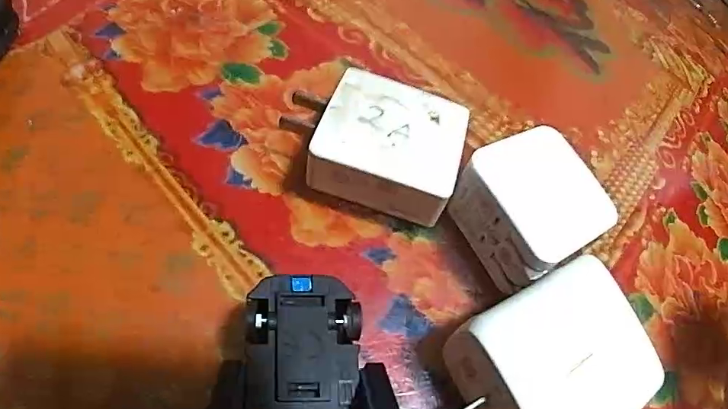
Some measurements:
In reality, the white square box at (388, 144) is 5.0 centimetres wide.
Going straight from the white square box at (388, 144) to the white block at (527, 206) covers 5.1 centimetres.
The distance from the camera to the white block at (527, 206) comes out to 13.7 centimetres.
